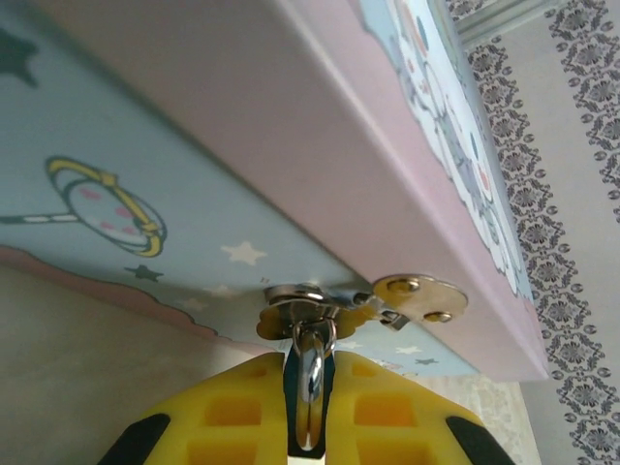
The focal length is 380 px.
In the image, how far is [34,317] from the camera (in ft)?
0.242

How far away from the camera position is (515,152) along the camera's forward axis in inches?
23.80

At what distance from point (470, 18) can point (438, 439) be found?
733mm

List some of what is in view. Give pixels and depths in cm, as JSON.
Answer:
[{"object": "tin", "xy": [145, 145], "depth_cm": 4.3}, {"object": "clasp", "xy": [418, 296], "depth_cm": 6.8}, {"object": "padlock", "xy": [309, 347], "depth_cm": 7.2}]

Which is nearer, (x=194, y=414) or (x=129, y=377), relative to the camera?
(x=194, y=414)

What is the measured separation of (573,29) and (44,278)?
74.8 cm

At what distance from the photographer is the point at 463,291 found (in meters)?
0.067

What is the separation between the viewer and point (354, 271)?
0.068 metres

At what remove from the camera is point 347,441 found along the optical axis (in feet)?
0.190

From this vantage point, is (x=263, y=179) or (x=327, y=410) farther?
(x=327, y=410)

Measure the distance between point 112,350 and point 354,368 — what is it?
54 millimetres

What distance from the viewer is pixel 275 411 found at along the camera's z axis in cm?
6.5

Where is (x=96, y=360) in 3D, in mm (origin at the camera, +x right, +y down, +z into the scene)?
(-44, 27, 81)

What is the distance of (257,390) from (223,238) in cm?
3.2

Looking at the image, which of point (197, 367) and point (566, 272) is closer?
point (197, 367)

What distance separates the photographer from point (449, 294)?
0.066 meters

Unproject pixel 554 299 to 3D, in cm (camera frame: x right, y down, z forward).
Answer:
(37.5, 9.6, 56.4)

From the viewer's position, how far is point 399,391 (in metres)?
0.072
